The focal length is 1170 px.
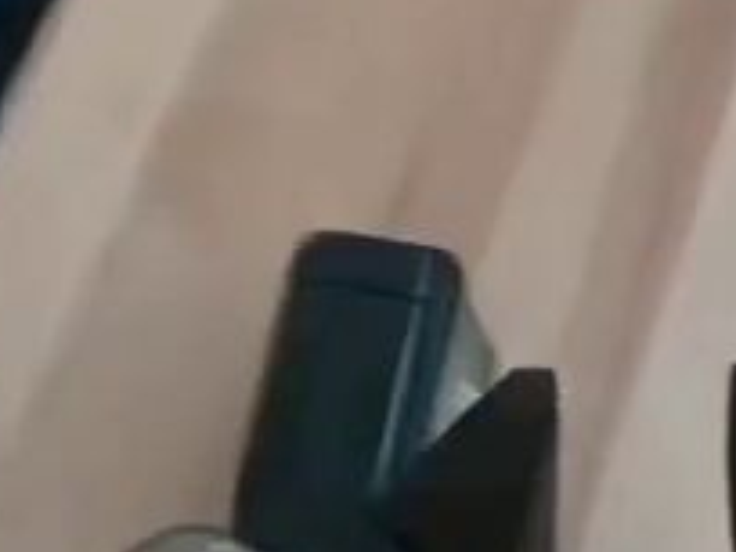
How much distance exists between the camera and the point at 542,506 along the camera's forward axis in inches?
3.21

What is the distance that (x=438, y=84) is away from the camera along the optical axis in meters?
0.31

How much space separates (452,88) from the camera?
0.31m

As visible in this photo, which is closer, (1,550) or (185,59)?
(1,550)

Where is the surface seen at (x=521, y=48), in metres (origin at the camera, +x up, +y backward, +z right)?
(0.060, -0.305, 0.041)

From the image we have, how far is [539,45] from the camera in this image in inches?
11.97

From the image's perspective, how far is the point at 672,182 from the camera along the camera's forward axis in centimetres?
28.7

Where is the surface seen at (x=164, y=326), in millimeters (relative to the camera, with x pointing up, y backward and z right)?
(-12, -304, -49)

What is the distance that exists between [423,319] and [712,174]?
11.3 centimetres

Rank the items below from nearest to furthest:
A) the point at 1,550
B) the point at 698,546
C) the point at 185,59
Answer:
the point at 698,546
the point at 1,550
the point at 185,59

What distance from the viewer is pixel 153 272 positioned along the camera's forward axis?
308 millimetres

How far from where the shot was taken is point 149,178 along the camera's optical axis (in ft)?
1.03

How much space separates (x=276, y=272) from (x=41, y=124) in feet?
0.26

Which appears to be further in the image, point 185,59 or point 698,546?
point 185,59

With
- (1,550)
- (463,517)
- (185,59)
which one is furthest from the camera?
(185,59)

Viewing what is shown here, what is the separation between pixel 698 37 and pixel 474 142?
0.07 meters

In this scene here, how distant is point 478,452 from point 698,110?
227mm

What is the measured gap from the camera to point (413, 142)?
11.96 inches

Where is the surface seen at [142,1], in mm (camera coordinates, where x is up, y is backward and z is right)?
(76, -330, -61)

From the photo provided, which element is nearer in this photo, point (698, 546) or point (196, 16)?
point (698, 546)

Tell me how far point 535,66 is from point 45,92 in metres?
0.13

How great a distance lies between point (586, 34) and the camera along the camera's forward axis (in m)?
0.30
